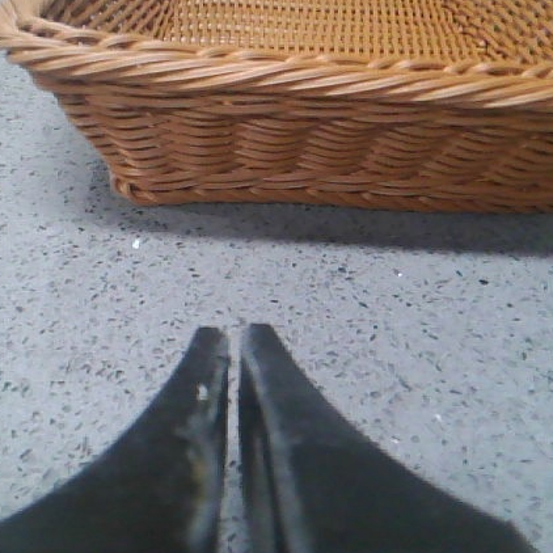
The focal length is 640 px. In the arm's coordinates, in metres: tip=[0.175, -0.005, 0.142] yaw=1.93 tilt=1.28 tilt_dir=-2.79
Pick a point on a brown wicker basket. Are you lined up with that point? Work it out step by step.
Brown wicker basket: at (337, 102)
Going straight down, the gripper lands at: (213, 524)
Offset right in the image ~ 0.029 m
Offset up in the image ~ 0.094 m
Image right, in the arm's axes = (cos(yaw), sin(yaw)) = (cos(1.93), sin(1.93)) = (-0.352, 0.936)
Image up, in the arm's axes = (-sin(yaw), cos(yaw)) = (-0.936, -0.352)
Move = offset right * image right + offset up * image up = 0.029 * (-0.352, 0.936) + 0.094 * (-0.936, -0.352) = (-0.098, -0.006) m
Goal = tip + move = (0.175, -0.005) + (-0.098, -0.006) = (0.077, -0.011) m
Length of the move = sqrt((-0.098)**2 + (-0.006)**2) = 0.098 m
Lined up (within 0.02 m)? 0.098 >= 0.02, so no
